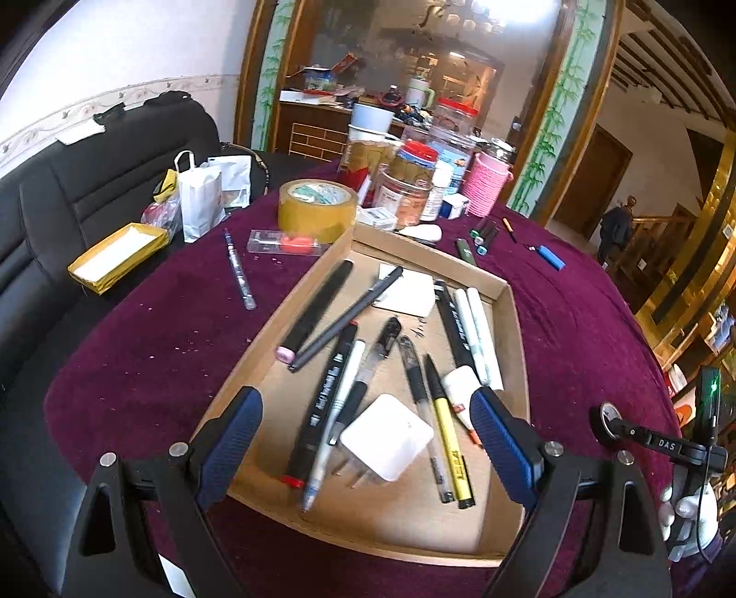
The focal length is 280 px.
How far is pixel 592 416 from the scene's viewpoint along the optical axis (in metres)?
0.250

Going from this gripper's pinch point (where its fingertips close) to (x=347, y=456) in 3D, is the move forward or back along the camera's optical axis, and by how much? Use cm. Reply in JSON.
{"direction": "forward", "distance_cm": 4.7}

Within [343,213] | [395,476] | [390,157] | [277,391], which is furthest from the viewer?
[390,157]

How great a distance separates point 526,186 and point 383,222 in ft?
4.338

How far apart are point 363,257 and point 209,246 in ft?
0.639

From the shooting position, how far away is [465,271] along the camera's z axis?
33.1cm

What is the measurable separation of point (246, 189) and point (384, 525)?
3.792 ft

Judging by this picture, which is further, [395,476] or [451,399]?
[451,399]

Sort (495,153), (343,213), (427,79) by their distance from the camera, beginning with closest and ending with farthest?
(343,213) < (495,153) < (427,79)

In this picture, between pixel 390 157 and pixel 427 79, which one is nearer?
pixel 390 157

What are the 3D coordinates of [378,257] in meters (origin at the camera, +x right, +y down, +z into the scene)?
(0.016, -0.065, 0.353)

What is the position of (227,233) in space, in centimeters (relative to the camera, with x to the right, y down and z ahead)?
(-17.1, -9.3, 31.1)

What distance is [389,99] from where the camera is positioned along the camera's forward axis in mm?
1083

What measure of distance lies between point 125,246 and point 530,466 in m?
1.033

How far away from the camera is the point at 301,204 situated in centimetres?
32.9

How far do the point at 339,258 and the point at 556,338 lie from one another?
12.71 inches

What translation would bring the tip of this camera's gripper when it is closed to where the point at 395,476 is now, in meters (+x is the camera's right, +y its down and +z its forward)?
(0.019, 0.070, 0.023)

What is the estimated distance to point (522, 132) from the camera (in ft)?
3.340

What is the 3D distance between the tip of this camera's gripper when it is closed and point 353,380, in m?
0.088

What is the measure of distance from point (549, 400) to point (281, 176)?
120.5 centimetres

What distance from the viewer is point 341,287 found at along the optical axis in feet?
0.970

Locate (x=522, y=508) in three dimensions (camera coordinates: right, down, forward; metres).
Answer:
(0.105, 0.134, 0.133)

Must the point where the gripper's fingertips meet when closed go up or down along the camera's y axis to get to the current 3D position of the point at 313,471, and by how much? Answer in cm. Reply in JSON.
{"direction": "down", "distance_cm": 7.1}

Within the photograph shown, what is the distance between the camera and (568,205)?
147.46 inches

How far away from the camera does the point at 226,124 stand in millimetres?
1344

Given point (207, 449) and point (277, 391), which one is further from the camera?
point (277, 391)

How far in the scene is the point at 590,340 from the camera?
1.202 ft
